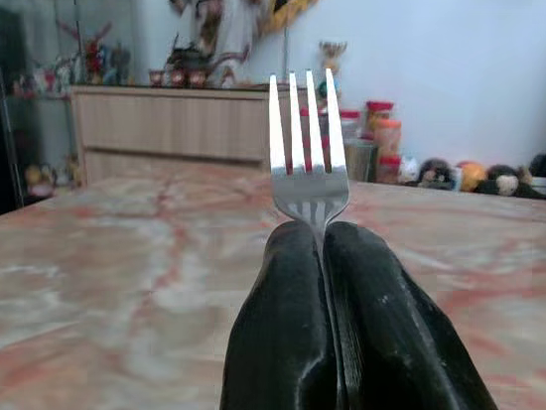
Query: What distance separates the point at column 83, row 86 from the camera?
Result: Roughly 106.9 cm
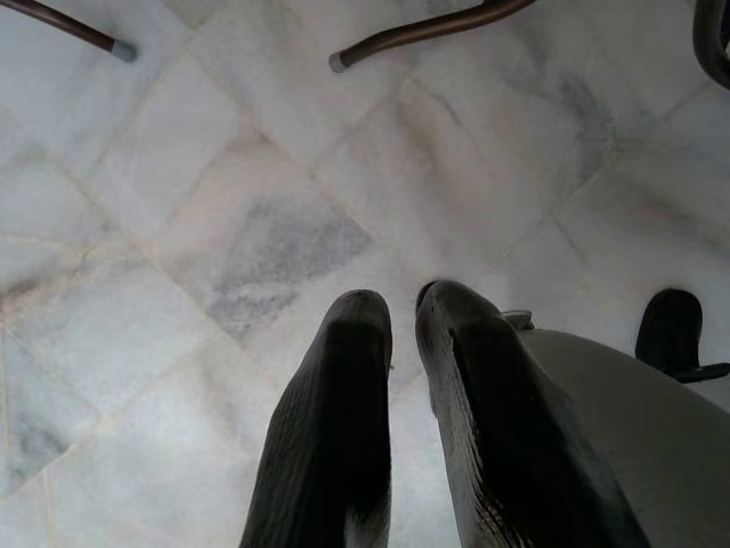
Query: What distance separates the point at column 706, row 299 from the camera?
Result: Roughly 62.0 cm
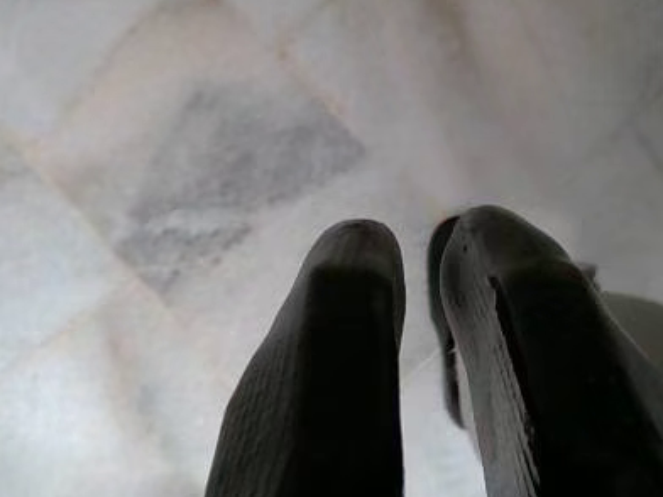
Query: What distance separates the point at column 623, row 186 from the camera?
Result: Roughly 62.8 cm
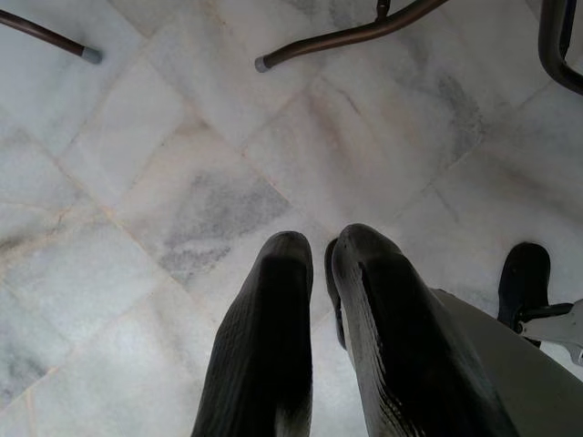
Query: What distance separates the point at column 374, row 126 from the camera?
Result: Roughly 65.7 cm
